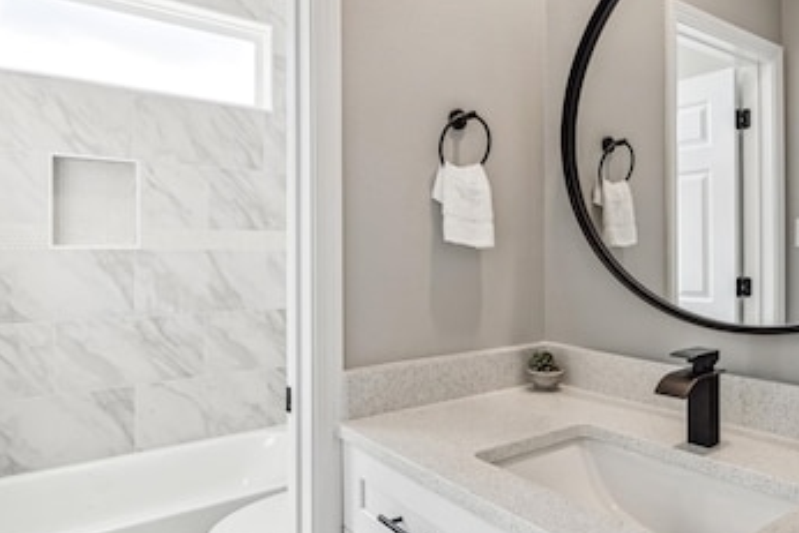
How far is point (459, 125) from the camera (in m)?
1.505
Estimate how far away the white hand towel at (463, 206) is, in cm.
146.9
